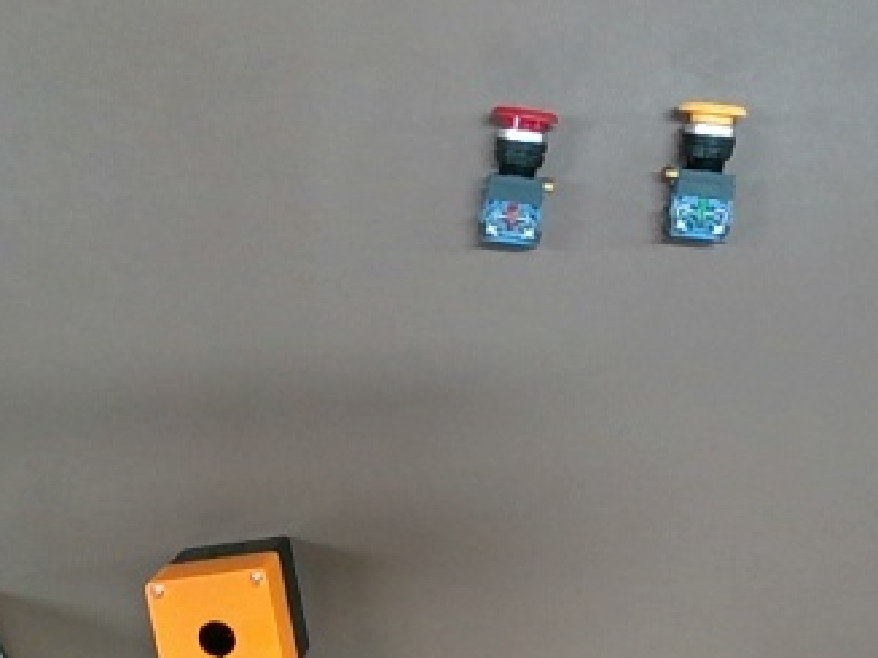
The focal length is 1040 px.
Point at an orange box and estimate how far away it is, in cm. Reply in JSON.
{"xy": [226, 600], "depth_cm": 59.4}
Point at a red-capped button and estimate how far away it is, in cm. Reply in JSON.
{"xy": [519, 116], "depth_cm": 58.7}
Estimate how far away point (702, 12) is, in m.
0.599
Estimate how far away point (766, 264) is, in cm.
62.2
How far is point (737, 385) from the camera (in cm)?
63.4
